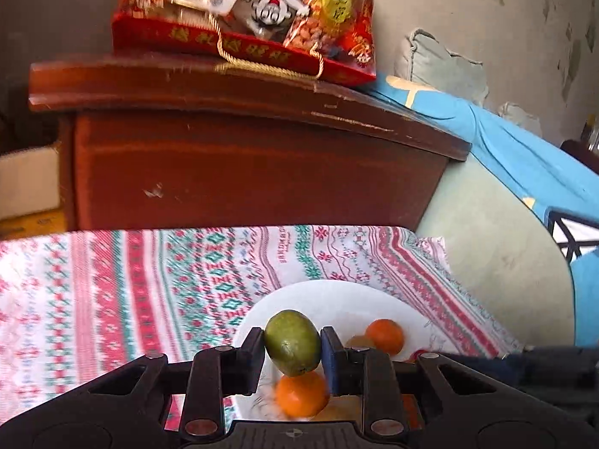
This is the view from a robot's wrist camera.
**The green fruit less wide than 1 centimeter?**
No.

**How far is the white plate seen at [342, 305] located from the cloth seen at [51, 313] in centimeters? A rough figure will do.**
Somewhere around 24 centimeters.

